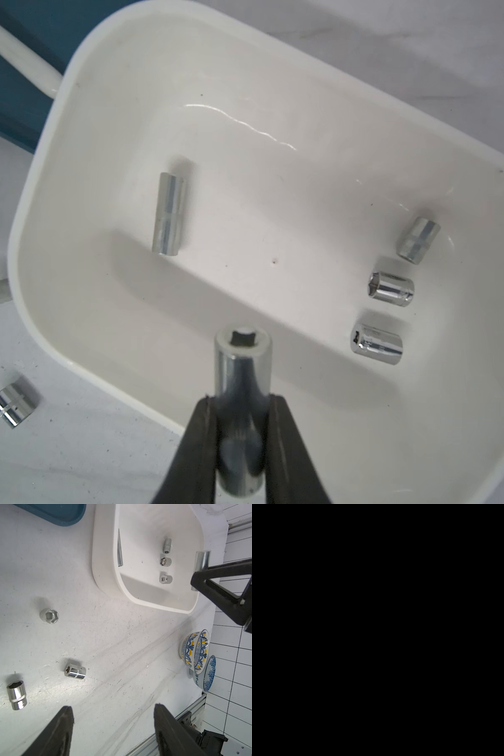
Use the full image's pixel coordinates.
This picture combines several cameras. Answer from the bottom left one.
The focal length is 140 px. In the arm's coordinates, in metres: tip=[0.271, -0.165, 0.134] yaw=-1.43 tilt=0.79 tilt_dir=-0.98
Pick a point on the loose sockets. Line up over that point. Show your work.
Loose sockets: at (75, 670)
Going straight down, the gripper lands at: (46, 661)
Offset right in the picture ≈ 0.033 m
Offset up in the picture ≈ -0.017 m
Picture right, in the arm's axes = (cos(yaw), sin(yaw)) = (cos(-1.43), sin(-1.43)) = (0.140, -0.990)
Picture up, in the arm's axes = (-sin(yaw), cos(yaw)) = (0.990, 0.140)
Move = offset right × picture right + offset up × picture up = 0.033 × (0.140, -0.990) + (-0.017) × (0.990, 0.140) = (-0.012, -0.035) m
Goal = tip + move = (0.271, -0.165) + (-0.012, -0.035) = (0.259, -0.200) m
Distance to move = √((-0.012)² + (-0.035)²) = 0.037 m
Lined up to begin with (within 0.02 m)? 0.037 ≥ 0.02, so no
